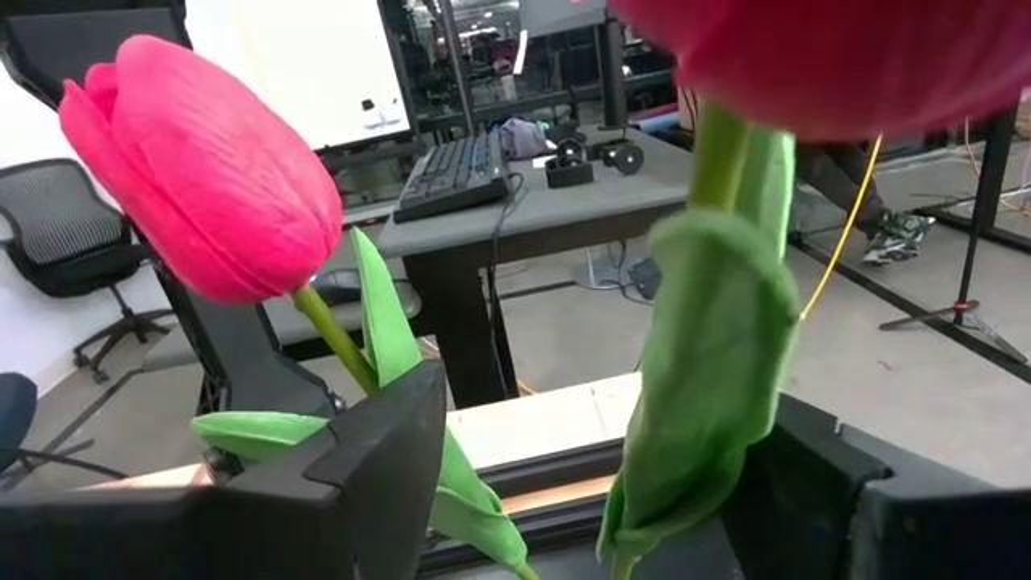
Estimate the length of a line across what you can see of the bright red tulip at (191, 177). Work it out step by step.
Actual size ≈ 2.7 cm
Opposite edges: (136, 223), (272, 111)
Apparent size = √((272 − 136)² + (223 − 111)²) = 176 px
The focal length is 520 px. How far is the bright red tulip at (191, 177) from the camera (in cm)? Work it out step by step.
Depth = focal length × actual size / apparent size = 520 × 2.7 / 176 = 8.0 cm
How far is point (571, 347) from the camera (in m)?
2.21
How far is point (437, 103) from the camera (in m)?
3.12
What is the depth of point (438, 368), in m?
0.10
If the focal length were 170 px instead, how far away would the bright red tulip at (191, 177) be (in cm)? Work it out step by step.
Depth = focal length × actual size / apparent size = 170 × 2.7 / 176 = 2.6 cm
